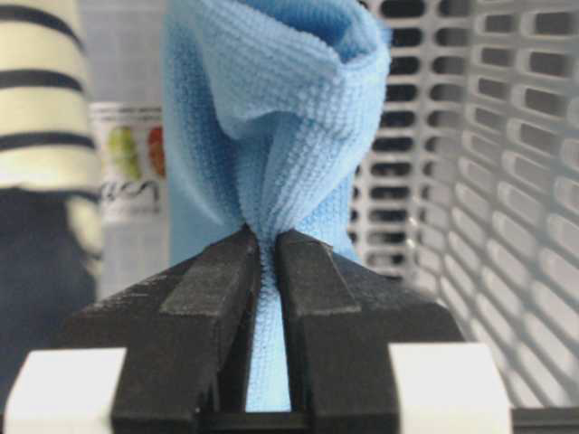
<question>Find the distance between point (365, 209) and the camera.</question>
<answer>34 cm.</answer>
<question>Camera-to-point (378, 257) range?</question>
<answer>35 cm.</answer>
<question>How far into the scene is point (362, 214), counting from the camera?</question>
<answer>34 cm.</answer>
